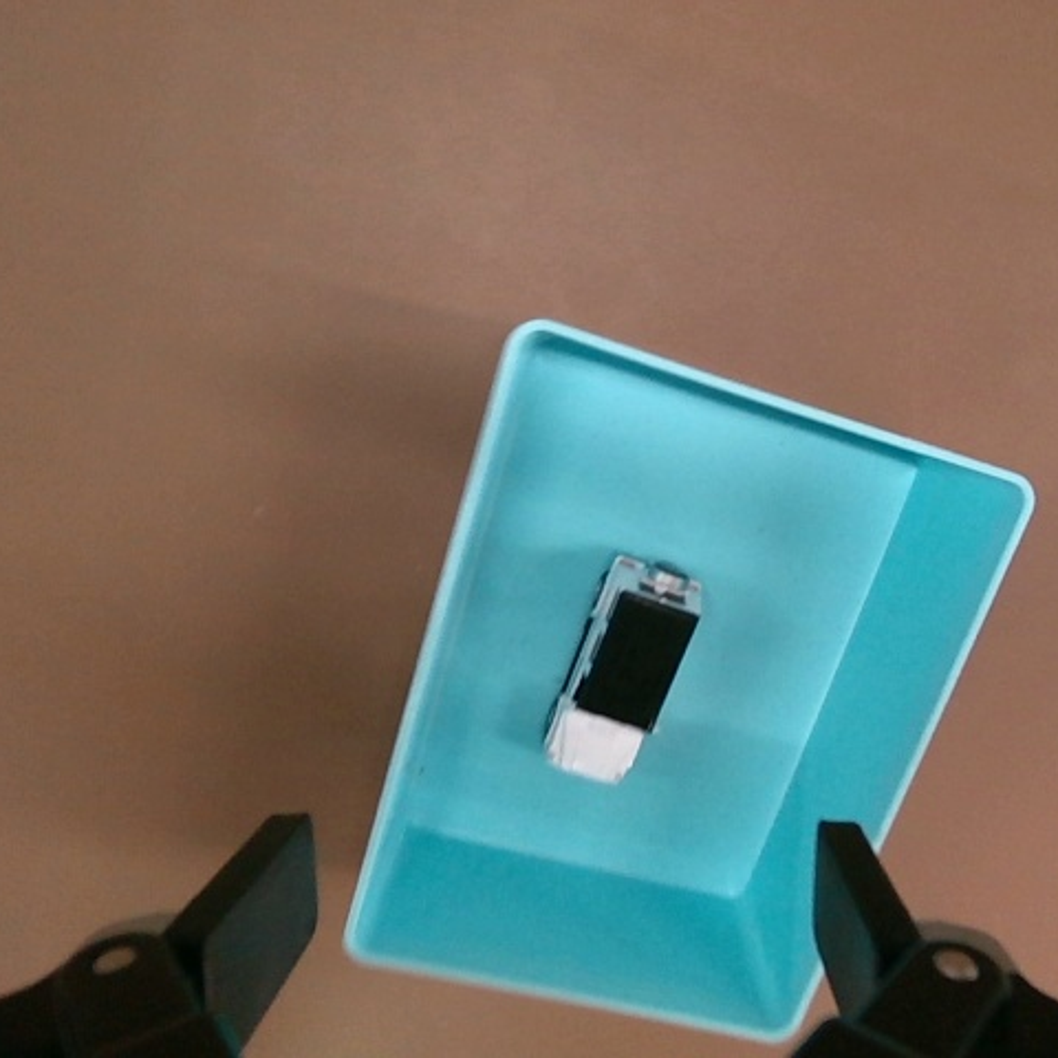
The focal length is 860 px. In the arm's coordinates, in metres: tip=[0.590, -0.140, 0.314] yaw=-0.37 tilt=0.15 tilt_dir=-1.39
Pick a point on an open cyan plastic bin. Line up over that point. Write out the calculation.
Open cyan plastic bin: pixel (468, 549)
Going straight down, the gripper lands at: (556, 504)
Gap right in the image ≈ -0.042 m
Gap up in the image ≈ -0.007 m
Image right, in the arm's axes = (cos(yaw), sin(yaw)) = (cos(-0.37), sin(-0.37)) = (0.932, -0.362)
Image up, in the arm's axes = (-sin(yaw), cos(yaw)) = (0.362, 0.932)
Move = gap right × image right + gap up × image up = -0.042 × (0.932, -0.362) + (-0.007) × (0.362, 0.932) = (-0.042, 0.009) m
Target = tip + move = (0.590, -0.140) + (-0.042, 0.009) = (0.548, -0.131) m
Length of the move = √((-0.042)² + 0.009²) = 0.043 m
Lined up already (within 0.02 m)? 0.043 ≥ 0.02, so no
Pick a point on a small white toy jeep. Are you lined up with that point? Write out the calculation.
Small white toy jeep: pixel (631, 671)
Going straight down, the gripper lands at: (556, 504)
Gap right in the image ≈ 0.035 m
Gap up in the image ≈ -0.079 m
Image right, in the arm's axes = (cos(yaw), sin(yaw)) = (cos(-0.37), sin(-0.37)) = (0.932, -0.362)
Image up, in the arm's axes = (-sin(yaw), cos(yaw)) = (0.362, 0.932)
Move = gap right × image right + gap up × image up = 0.035 × (0.932, -0.362) + (-0.079) × (0.362, 0.932) = (0.004, -0.086) m
Target = tip + move = (0.590, -0.140) + (0.004, -0.086) = (0.594, -0.226) m
Length of the move = √(0.004² + (-0.086)²) = 0.086 m
Lined up (within 0.02 m)? 0.086 ≥ 0.02, so no
